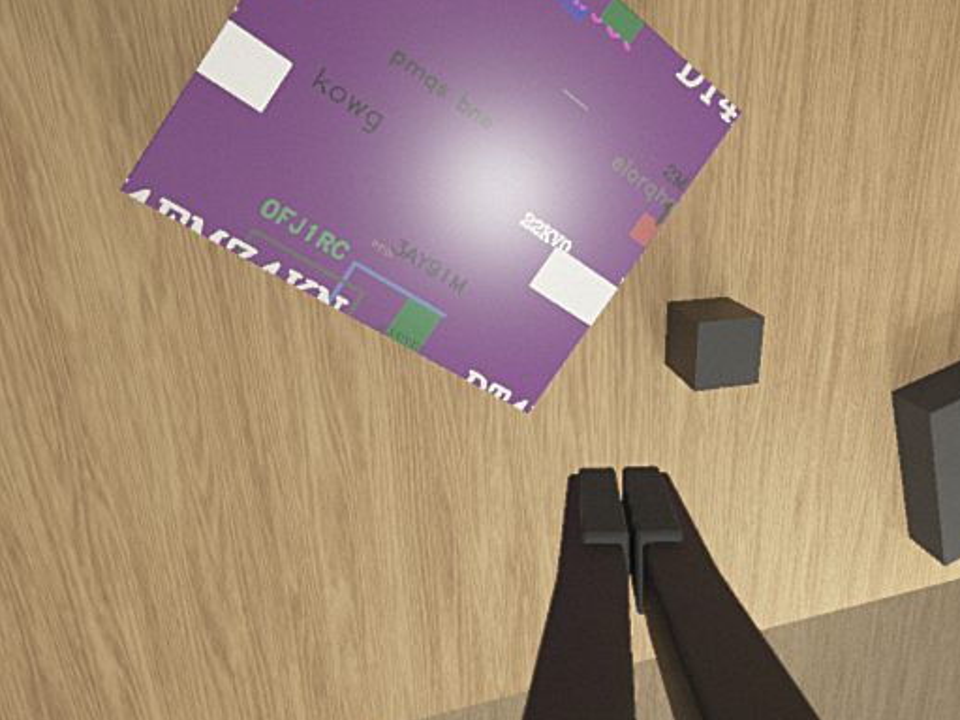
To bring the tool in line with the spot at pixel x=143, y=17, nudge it left.
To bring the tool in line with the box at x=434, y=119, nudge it left.
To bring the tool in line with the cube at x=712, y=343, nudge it right.
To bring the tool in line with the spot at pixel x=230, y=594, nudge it left.
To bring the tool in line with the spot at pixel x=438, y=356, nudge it left.
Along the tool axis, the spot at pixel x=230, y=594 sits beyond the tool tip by 20 centimeters.
